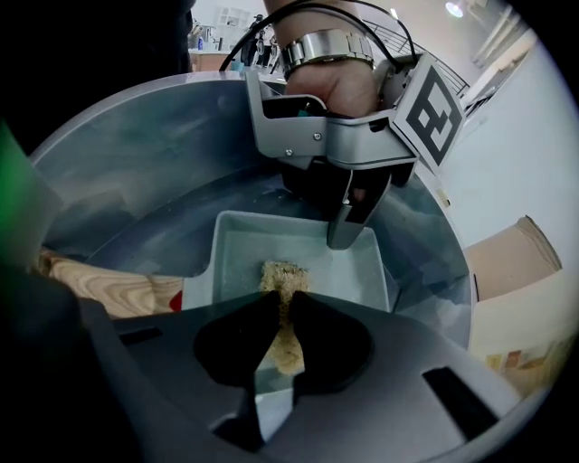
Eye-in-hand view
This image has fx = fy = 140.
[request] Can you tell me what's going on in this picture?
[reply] A wide-angle view shows a hand-held gripper and a second gripper device, worn or held by a hand with a metal wristwatch, working over a pale square container inside a large grey tub.
[request] Give me the depth of the spot at <374, 242>.
[reply] 17.3 cm
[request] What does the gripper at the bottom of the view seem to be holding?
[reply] A rough, tan, sponge-like object
[request] Which is closer to where the photo was taken from, the point at <242, 258> or the spot at <223, 310>?
[reply] The spot at <223, 310>
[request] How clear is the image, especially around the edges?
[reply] Somewhat soft, with dark, blurry edges
